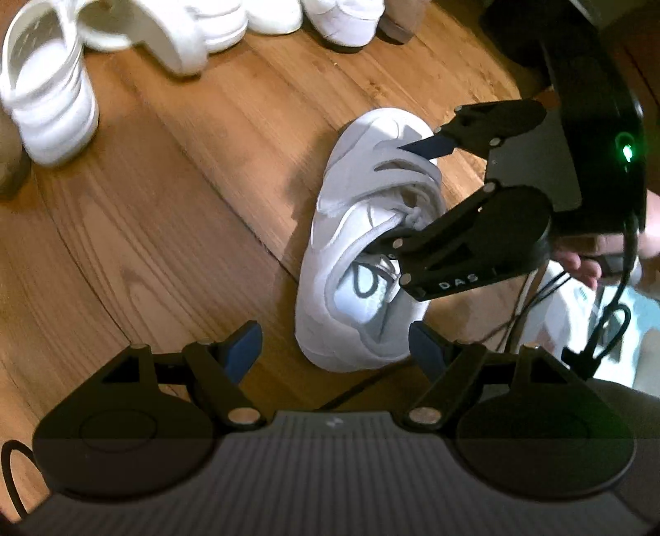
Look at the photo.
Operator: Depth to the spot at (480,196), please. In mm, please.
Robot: About 145 millimeters.
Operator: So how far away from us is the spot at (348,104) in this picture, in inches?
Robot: About 12 inches.
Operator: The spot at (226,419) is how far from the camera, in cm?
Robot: About 6 centimeters.
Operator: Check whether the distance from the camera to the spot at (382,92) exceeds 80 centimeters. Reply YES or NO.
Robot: NO.
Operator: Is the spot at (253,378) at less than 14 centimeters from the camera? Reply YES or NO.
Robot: NO.
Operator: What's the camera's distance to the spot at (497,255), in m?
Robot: About 0.13 meters.
